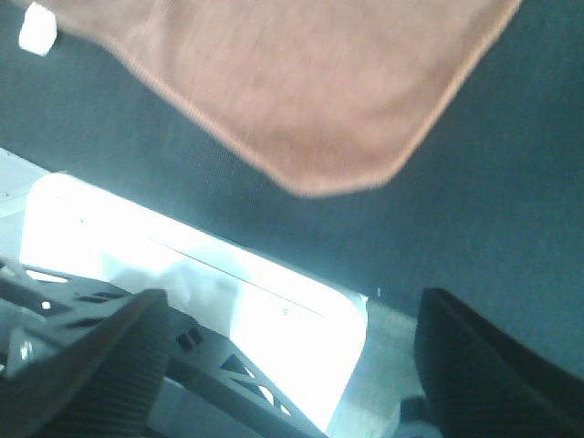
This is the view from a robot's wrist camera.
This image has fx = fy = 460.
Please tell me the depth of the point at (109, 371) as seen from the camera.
3.3 inches.
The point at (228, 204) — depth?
12.9 inches.
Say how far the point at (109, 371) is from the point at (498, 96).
10.0 inches.
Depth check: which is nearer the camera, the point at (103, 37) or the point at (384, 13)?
The point at (384, 13).
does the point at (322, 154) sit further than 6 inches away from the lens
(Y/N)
Y.
